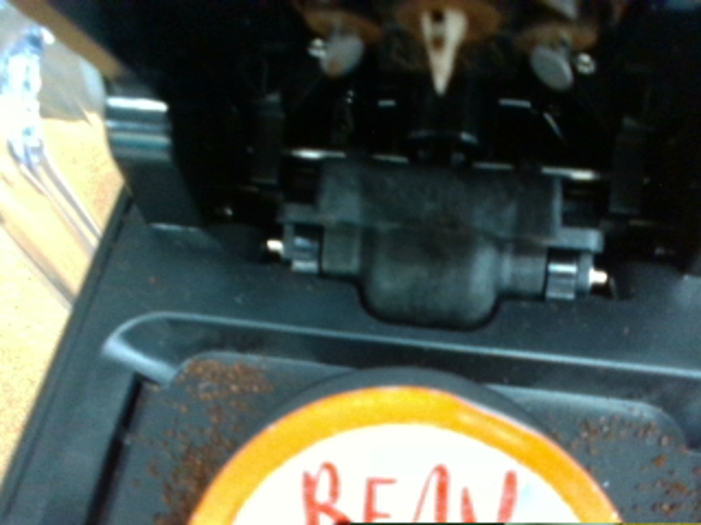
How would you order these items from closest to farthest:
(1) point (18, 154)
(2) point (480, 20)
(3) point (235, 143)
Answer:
(2) point (480, 20) < (3) point (235, 143) < (1) point (18, 154)

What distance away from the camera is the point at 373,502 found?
67 millimetres

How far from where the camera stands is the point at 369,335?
0.358 feet

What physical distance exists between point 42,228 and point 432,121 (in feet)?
0.364

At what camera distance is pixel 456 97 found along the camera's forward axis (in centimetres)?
11.4

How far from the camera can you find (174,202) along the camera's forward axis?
0.378 feet

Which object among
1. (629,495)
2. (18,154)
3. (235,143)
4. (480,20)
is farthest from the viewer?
(18,154)

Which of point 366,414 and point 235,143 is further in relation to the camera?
point 235,143

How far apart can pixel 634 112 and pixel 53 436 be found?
0.106 m

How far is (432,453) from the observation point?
0.219 ft

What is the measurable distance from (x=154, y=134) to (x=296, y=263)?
0.031 metres

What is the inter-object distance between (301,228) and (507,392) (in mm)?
44

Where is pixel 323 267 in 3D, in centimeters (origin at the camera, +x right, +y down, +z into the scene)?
(-0.7, 0.1, 11.5)

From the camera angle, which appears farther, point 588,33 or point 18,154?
point 18,154

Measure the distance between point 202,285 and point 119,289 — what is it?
0.55 inches

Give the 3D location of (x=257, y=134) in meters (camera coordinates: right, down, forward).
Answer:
(-0.020, -0.024, 0.126)

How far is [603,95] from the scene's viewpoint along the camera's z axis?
11.5cm

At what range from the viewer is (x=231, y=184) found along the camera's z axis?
0.128 meters

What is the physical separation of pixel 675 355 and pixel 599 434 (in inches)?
0.68

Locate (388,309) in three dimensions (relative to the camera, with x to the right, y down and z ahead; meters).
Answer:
(0.005, 0.008, 0.110)

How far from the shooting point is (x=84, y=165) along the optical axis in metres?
0.166

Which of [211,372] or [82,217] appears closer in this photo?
[211,372]

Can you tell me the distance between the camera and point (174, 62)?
96 mm
